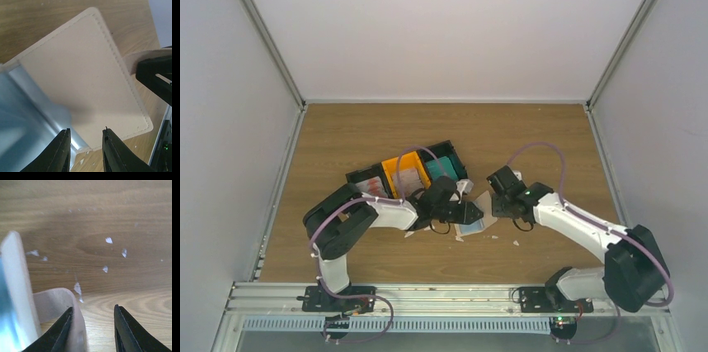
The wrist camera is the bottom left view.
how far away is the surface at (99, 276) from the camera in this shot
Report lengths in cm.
15.2 centimeters

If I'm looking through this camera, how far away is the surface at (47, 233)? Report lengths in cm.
15.2 centimeters

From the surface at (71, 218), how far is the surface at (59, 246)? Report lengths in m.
0.032 meters

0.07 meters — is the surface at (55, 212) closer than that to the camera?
No

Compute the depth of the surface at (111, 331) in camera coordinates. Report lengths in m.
0.153 meters

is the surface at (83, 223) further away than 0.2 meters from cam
No

